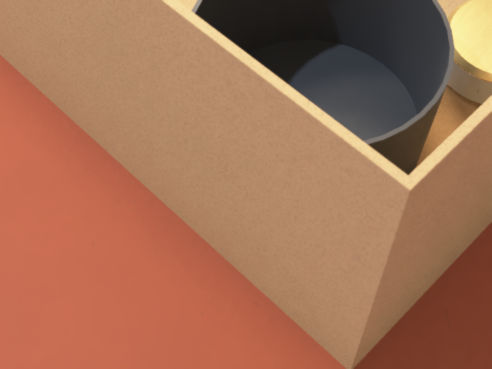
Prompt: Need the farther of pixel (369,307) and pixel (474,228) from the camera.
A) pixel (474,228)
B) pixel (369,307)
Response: A)

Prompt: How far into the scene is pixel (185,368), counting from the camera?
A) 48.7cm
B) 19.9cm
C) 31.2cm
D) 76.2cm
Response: A)

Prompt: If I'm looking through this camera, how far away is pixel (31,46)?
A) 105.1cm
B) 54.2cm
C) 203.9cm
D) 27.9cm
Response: B)

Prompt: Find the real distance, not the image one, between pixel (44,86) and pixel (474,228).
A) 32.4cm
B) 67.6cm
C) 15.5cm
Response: A)

